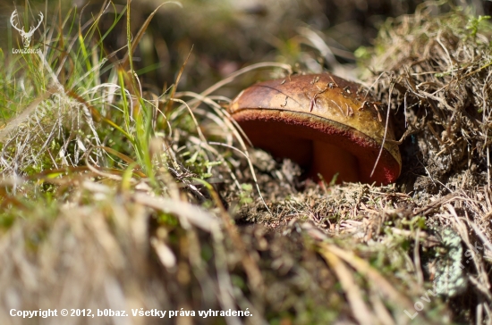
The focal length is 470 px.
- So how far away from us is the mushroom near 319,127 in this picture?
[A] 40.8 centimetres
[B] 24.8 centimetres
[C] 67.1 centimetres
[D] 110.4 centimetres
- B
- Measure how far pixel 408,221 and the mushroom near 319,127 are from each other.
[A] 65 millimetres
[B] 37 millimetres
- A
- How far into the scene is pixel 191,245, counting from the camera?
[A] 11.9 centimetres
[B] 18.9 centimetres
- B
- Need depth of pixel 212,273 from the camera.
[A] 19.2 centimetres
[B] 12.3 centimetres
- A
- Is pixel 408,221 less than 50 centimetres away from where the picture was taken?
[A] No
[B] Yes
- B
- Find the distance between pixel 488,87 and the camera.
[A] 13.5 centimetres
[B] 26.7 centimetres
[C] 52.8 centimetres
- B
